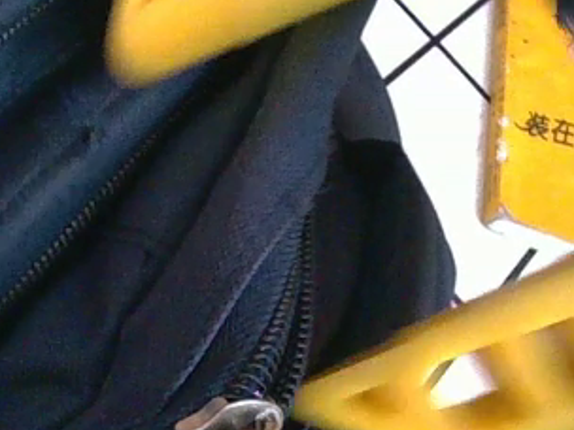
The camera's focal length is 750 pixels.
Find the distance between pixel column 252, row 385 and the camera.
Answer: Looks like 9.7 centimetres.
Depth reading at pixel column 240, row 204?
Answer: 11.2 centimetres.
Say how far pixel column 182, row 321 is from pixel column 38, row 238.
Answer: Roughly 3.5 centimetres.
